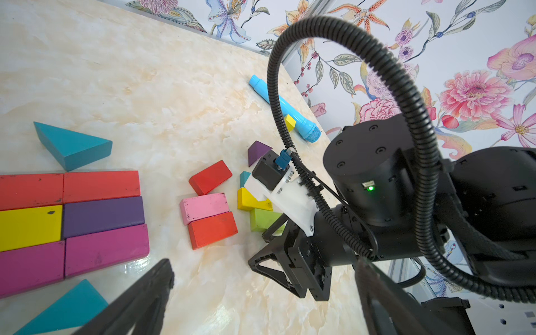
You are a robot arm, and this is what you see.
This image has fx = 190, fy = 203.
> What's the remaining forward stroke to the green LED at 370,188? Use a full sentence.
Measured along the approach axis, the fingertips are short of the green LED at 370,188 by 0.044 m.
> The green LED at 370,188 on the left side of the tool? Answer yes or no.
No
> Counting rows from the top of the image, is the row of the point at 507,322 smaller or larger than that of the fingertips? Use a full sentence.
The row number is larger for the point at 507,322.
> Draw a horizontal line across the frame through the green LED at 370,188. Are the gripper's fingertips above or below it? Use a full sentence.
The gripper's fingertips appear below the green LED at 370,188 in the frame.
